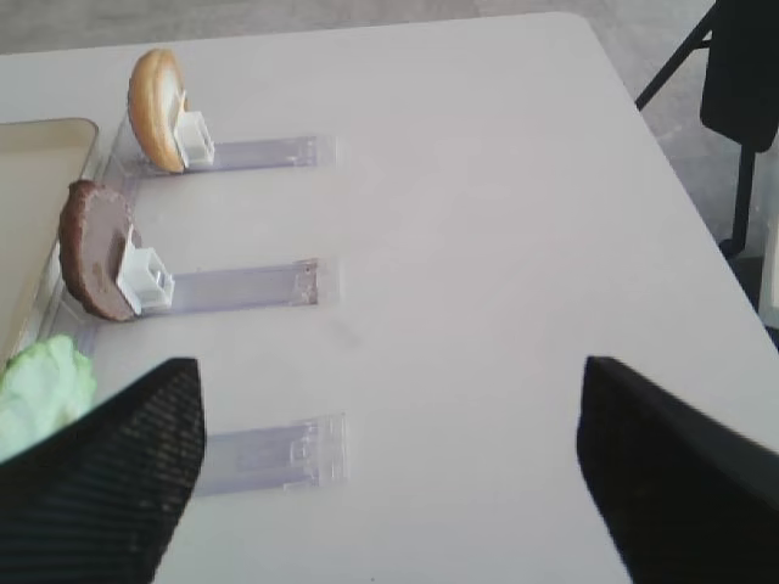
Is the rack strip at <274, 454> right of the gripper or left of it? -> left
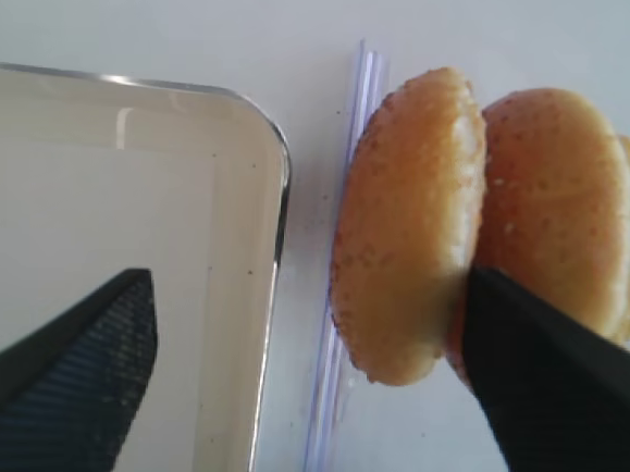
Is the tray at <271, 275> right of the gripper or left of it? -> left
